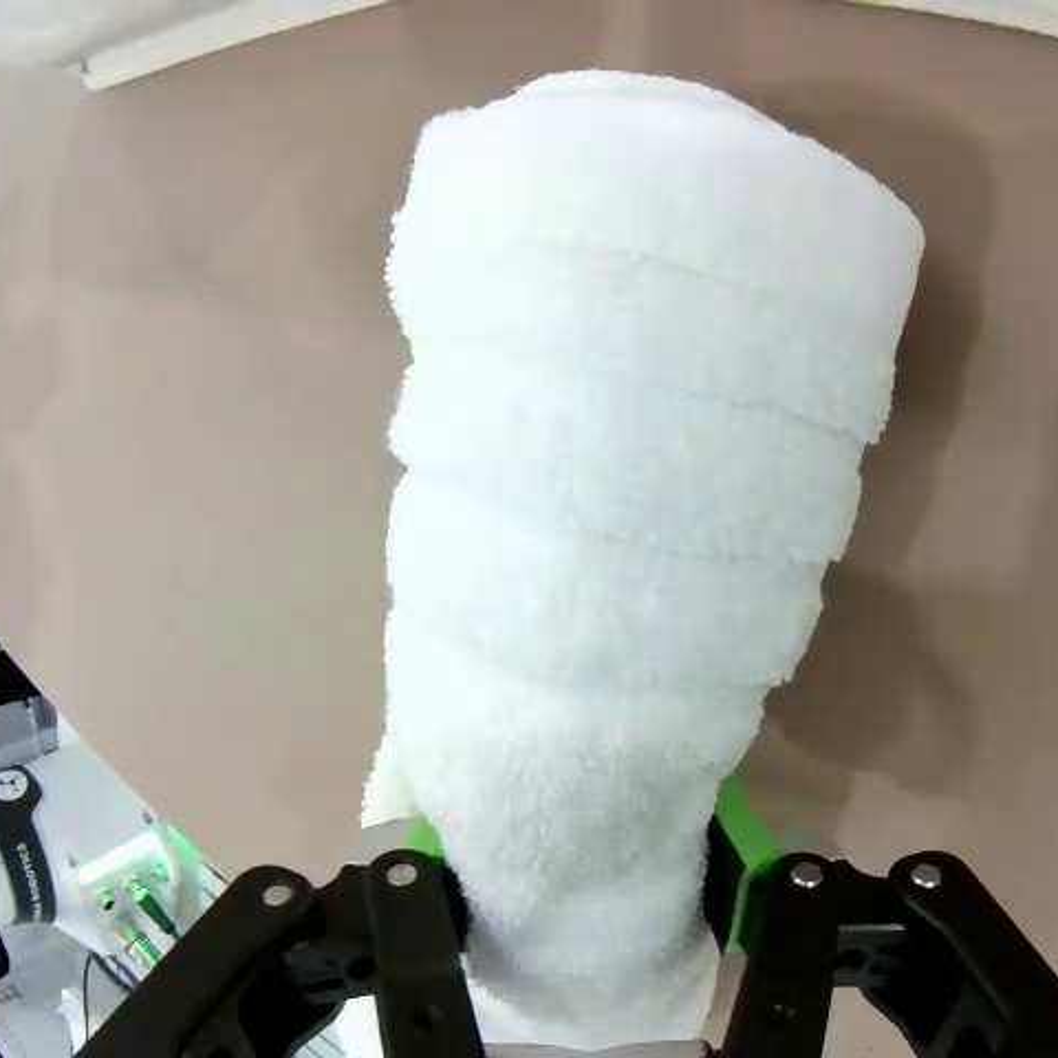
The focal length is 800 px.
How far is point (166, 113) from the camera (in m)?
0.245
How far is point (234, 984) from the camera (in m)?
0.077
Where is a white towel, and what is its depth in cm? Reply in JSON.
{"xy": [649, 287], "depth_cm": 9.0}
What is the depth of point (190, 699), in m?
0.277
